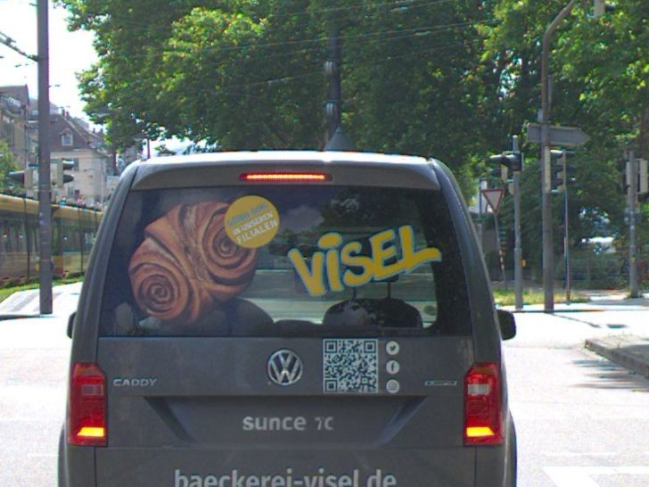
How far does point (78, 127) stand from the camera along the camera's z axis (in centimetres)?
6360

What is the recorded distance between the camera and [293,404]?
11.0m

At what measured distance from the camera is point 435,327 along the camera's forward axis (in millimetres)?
11122

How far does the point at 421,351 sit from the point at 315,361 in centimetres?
38

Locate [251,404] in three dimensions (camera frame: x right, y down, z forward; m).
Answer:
(-0.26, 0.58, 11.03)

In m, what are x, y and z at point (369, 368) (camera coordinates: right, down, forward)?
(0.16, 0.45, 10.98)

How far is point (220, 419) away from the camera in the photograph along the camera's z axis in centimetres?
1104

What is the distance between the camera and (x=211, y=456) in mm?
10993

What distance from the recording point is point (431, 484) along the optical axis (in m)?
11.0

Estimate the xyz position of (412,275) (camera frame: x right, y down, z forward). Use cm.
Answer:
(32, 11, 1105)

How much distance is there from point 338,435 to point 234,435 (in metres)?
0.50

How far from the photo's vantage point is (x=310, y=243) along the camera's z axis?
11123 millimetres

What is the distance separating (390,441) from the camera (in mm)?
11022

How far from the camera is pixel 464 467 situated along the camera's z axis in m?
11.0
